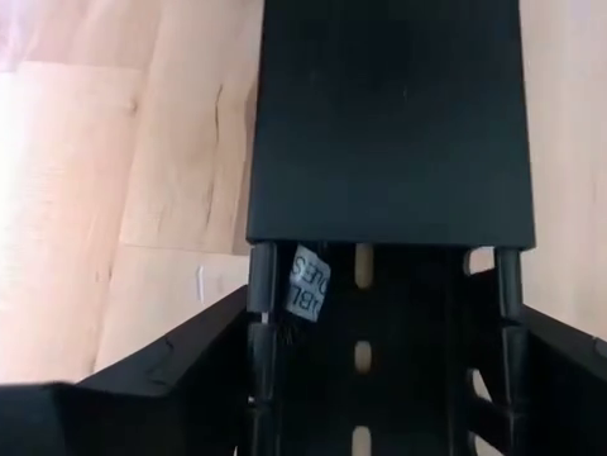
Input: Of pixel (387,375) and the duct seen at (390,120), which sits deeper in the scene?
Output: pixel (387,375)
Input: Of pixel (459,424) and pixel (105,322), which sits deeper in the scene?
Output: pixel (105,322)
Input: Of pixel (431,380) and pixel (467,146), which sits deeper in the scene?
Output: pixel (431,380)
